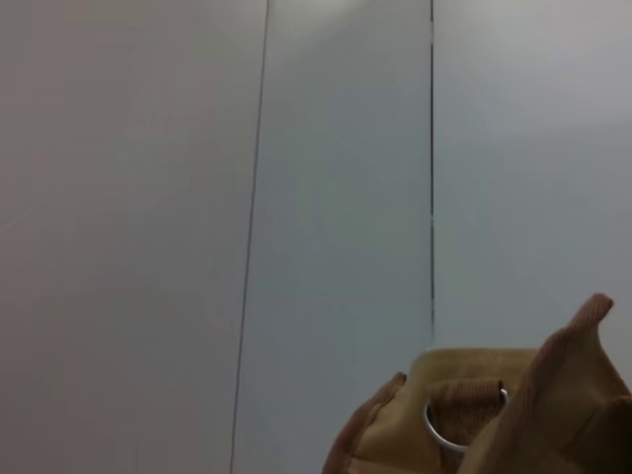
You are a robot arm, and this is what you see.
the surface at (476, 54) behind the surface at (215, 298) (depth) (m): 0.39
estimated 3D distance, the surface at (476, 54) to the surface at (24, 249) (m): 0.78
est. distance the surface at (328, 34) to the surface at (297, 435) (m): 0.51
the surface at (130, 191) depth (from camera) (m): 0.53
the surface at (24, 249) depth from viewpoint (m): 0.47
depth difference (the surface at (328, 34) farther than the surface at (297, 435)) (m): 0.13
